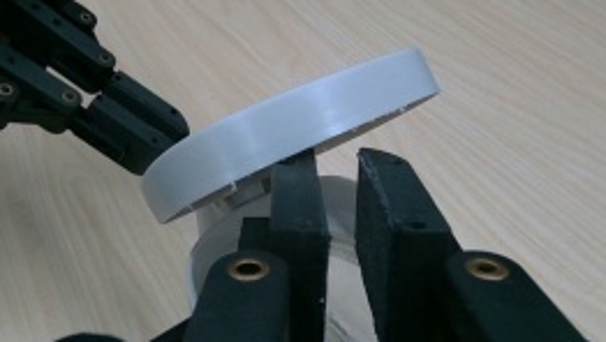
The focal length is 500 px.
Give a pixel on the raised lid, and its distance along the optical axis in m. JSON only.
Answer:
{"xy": [301, 130], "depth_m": 0.102}

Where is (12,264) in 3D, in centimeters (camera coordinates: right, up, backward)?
(-15.1, -4.9, -25.9)

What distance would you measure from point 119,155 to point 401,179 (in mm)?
147

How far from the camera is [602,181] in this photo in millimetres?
324

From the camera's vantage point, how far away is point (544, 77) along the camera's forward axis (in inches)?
15.34

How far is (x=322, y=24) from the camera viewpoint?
416mm

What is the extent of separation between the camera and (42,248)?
10.46 inches

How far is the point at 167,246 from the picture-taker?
271mm

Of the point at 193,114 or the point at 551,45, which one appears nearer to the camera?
the point at 193,114

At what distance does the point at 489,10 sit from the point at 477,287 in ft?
1.43

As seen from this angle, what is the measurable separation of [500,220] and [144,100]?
8.29 inches

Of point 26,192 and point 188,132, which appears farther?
point 26,192

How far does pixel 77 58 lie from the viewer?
0.21 metres

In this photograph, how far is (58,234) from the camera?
0.27 m

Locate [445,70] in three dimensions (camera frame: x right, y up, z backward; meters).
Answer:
(0.109, 0.078, -0.387)

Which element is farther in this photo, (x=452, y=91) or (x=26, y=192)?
(x=452, y=91)

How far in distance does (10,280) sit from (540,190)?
1.002ft

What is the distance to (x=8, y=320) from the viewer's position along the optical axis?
0.788ft
